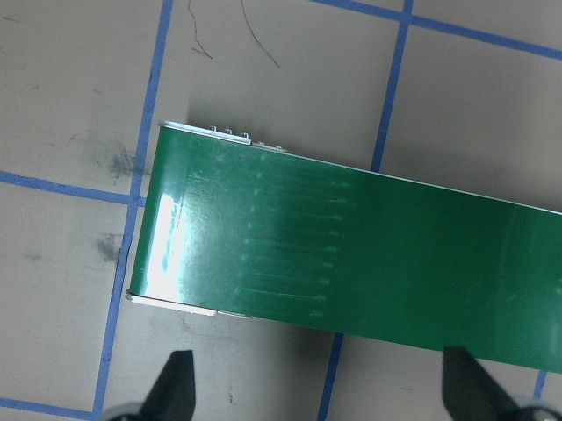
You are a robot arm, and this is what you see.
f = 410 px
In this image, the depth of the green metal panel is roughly 36.0 cm.
